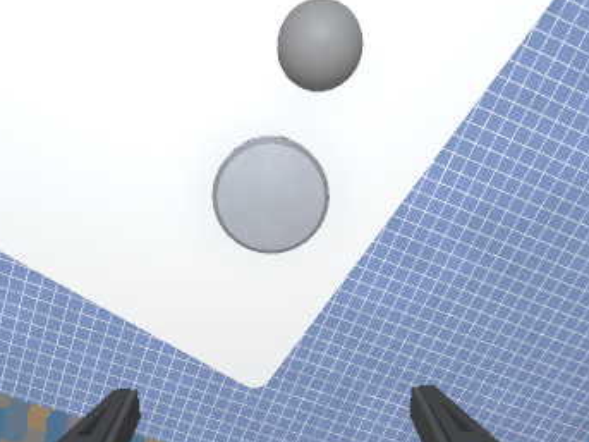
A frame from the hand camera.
Operator: Are the camera and the point at (318, 279) separated by more than 63 cm?
Robot: No.
Operator: Are the camera and the can @ (270, 195) separated by more than 80 cm?
Robot: No.
Operator: Are the camera and the ball @ (320, 45) separated by more than 50 cm?
Robot: No.
Operator: Are the camera and the point at (181, 88) separated by more than 71 cm?
Robot: No.
Operator: Are the camera and the point at (553, 363) separated by more than 20 cm?
Robot: Yes.
